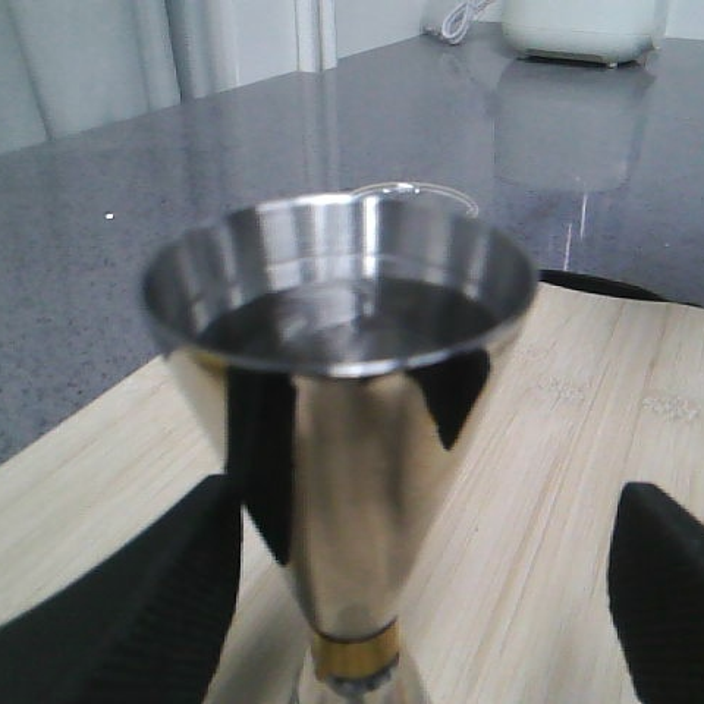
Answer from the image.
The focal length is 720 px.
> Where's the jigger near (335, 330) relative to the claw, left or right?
Left
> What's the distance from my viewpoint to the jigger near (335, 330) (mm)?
115 mm
